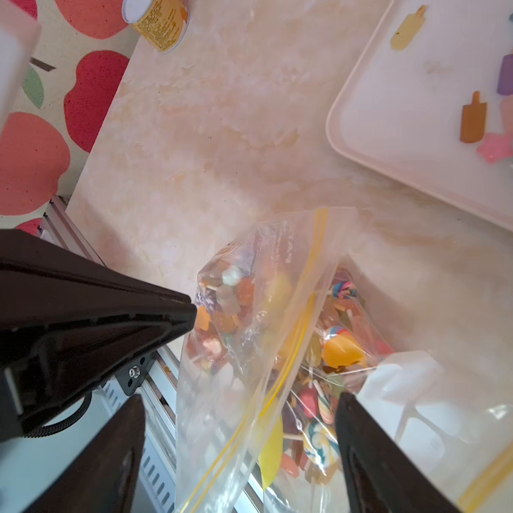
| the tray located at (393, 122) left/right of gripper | Right. |
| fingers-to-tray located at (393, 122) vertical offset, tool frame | Up by 67 mm. |
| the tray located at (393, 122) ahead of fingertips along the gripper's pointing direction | 211 mm. |
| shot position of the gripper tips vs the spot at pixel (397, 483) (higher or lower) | Higher. |
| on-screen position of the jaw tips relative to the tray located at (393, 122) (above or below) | Below. |
